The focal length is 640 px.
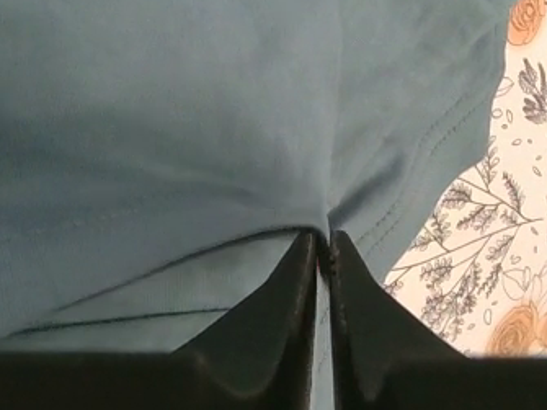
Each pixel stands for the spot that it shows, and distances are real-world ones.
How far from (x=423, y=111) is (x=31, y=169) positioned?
0.409 ft

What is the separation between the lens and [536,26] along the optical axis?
240mm

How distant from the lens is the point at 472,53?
20.9cm

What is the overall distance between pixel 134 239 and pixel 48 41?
5.3 cm

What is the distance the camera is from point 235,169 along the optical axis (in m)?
0.168

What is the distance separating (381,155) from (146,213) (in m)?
0.083

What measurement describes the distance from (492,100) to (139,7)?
0.145m

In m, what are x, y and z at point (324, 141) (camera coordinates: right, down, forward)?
(0.015, -0.018, 0.183)

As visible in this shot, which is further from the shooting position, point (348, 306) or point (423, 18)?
point (423, 18)

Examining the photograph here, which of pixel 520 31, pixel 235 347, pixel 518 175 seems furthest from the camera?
pixel 518 175

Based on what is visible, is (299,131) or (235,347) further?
(299,131)

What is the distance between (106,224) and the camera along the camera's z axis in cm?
15.9

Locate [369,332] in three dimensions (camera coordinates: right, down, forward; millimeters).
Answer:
(13, 17, 88)

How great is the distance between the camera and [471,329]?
0.283 metres

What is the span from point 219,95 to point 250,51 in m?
0.015

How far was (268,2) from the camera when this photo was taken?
162 mm

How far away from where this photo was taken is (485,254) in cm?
27.0

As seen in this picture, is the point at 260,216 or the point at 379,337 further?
the point at 260,216

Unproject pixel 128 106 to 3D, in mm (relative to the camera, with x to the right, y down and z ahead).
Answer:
(-32, -22, 145)

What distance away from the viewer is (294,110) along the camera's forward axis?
0.567 feet

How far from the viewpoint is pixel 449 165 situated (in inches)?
9.13

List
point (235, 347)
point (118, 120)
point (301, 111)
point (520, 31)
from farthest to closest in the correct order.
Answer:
point (520, 31), point (301, 111), point (118, 120), point (235, 347)

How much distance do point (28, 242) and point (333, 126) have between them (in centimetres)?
8.8
